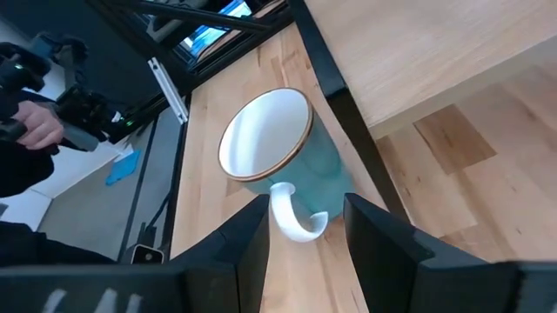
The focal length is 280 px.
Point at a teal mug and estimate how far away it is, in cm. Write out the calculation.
Position in the image: (279, 156)
Endpoints: (258, 193), (325, 128)
Span in the image = sqrt((325 - 258)^2 + (193 - 128)^2) = 93 px
True span: about 7.7 cm
Distance from the camera = focal length * true span / span in the image = 280 * 7.7 / 93 = 23.2 cm
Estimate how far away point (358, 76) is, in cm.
16.9
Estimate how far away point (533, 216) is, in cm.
20.7
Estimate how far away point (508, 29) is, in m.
0.132
